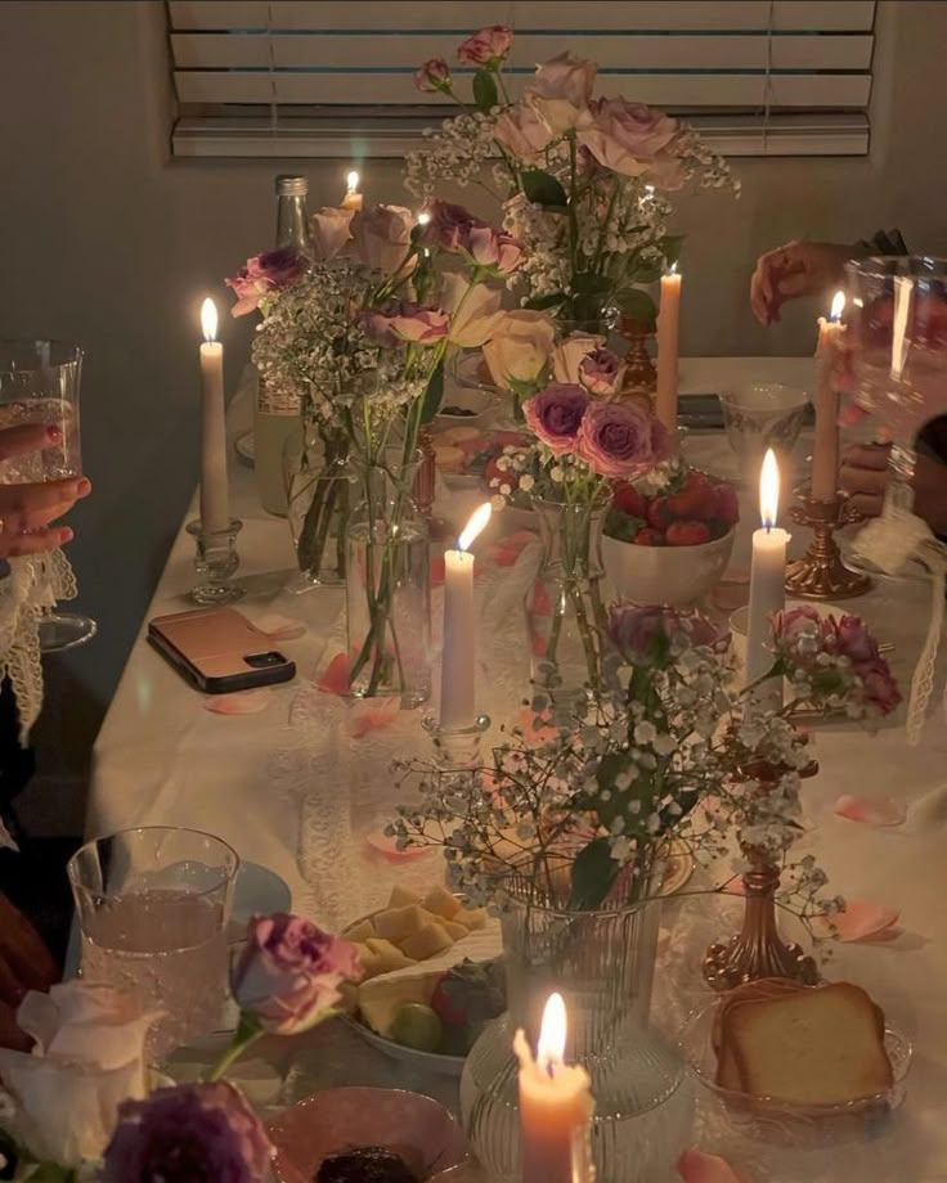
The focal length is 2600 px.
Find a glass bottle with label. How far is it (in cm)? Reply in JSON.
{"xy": [282, 400], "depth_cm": 218.0}
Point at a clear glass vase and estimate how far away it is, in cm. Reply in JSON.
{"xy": [389, 588], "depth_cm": 182.1}
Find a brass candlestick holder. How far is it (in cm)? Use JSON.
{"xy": [759, 922], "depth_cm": 145.2}
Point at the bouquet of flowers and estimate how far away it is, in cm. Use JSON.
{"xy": [649, 767], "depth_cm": 123.9}
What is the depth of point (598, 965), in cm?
127.6
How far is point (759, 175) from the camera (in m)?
2.962
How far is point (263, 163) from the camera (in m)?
2.942
